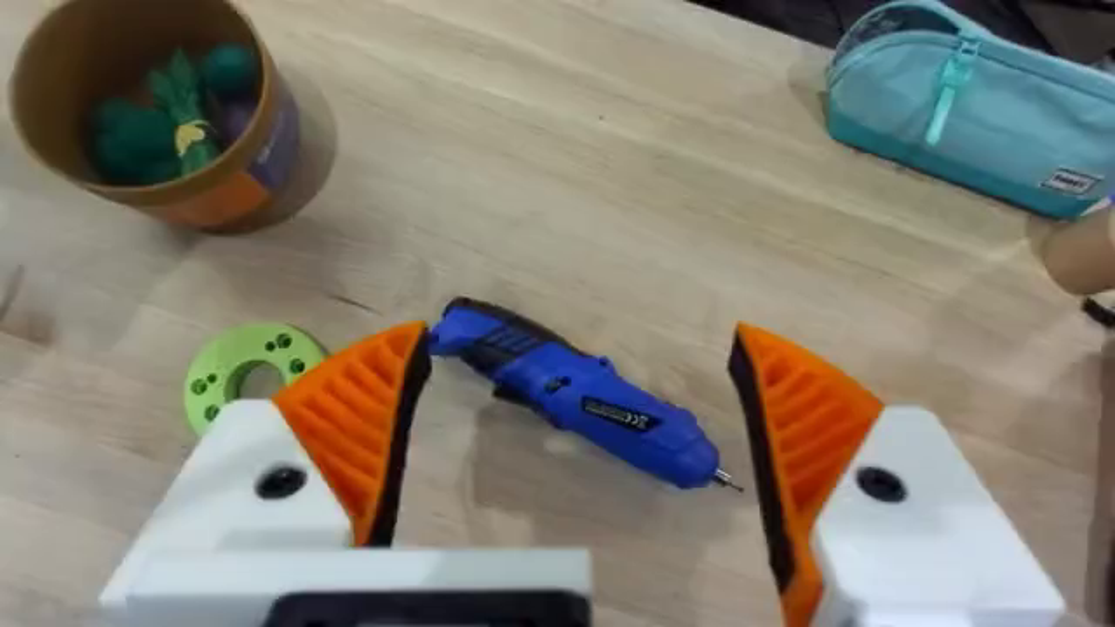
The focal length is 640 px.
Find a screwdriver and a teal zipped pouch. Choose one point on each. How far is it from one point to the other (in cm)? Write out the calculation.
Screwdriver: at (567, 392), depth ≈ 39.6 cm
Teal zipped pouch: at (967, 96), depth ≈ 42.4 cm
Offset in the image plane ≈ 33.0 cm
Depth offset = 42.4 − 39.6 = 2.8 cm
Straight-line distance = √(offset in the image plane² + depth offset²) = √(33.0² + 2.8²) = 33.1 cm
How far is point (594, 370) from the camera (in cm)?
40.5
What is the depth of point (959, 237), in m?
0.480
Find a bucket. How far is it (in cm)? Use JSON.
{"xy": [150, 107], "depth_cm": 41.9}
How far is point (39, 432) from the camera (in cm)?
40.8
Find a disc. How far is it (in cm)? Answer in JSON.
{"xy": [248, 363], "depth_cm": 41.1}
